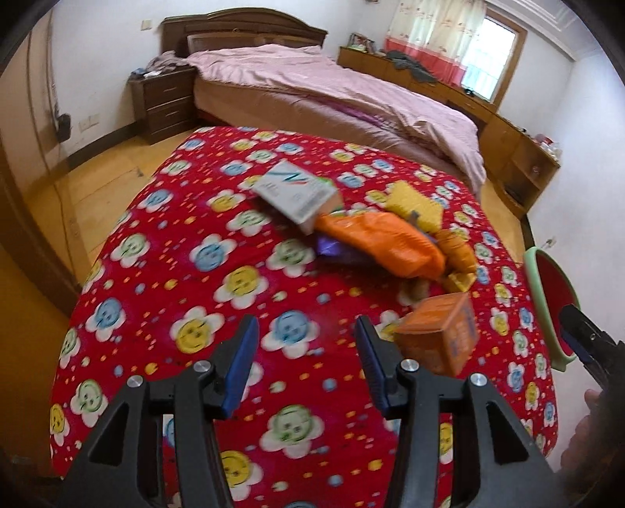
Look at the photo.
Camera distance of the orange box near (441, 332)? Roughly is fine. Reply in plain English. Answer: 13 centimetres, roughly.
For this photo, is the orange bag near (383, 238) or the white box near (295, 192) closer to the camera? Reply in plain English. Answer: That would be the orange bag.
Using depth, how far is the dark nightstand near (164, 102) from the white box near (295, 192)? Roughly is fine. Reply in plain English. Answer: Best guess: 169 centimetres.
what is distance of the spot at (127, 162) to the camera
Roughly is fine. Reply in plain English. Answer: 115 centimetres from the camera.
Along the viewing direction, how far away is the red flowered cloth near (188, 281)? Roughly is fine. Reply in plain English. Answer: Approximately 18 centimetres.
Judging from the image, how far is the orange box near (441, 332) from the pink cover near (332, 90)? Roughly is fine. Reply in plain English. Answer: Around 119 centimetres, point to point.
